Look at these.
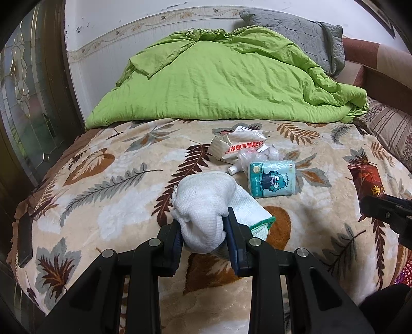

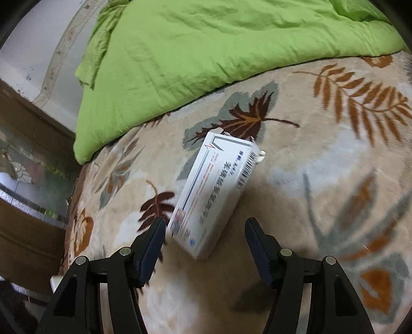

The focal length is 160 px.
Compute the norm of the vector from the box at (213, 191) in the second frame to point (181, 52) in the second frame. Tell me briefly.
Around 26 cm.

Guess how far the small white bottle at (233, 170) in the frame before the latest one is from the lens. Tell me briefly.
Maybe 28 cm.

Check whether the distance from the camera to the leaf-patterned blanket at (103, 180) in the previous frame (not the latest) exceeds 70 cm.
no

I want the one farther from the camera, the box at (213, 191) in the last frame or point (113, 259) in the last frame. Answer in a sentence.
The box at (213, 191) in the last frame, it's more distant.

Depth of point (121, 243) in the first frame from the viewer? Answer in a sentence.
The camera is 18 cm from point (121, 243) in the first frame.

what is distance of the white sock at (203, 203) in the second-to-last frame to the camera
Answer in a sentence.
It's 9 cm away.

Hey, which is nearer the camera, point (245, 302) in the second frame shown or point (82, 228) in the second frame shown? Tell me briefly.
Looks like point (245, 302) in the second frame shown.

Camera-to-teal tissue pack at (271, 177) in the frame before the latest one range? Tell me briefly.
Close to 22 cm.

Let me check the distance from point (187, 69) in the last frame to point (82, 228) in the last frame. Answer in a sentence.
It comes to 42 cm.

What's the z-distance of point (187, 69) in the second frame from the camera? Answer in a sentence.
Point (187, 69) in the second frame sits about 24 cm away.

